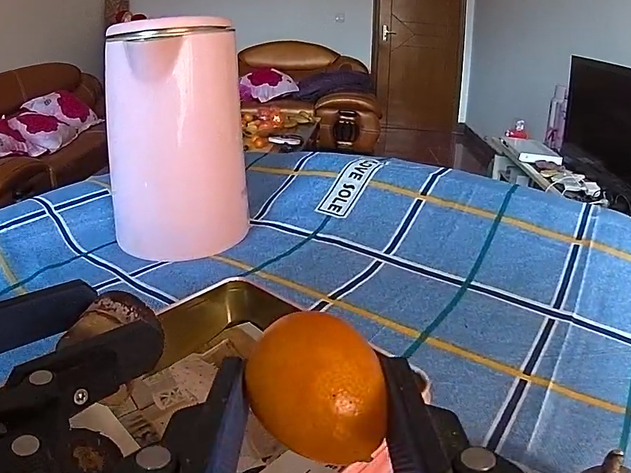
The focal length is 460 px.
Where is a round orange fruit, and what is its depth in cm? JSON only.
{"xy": [317, 397], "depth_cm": 10.1}
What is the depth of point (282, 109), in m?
3.065
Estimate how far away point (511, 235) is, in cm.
38.3
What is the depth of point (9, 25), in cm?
258.0
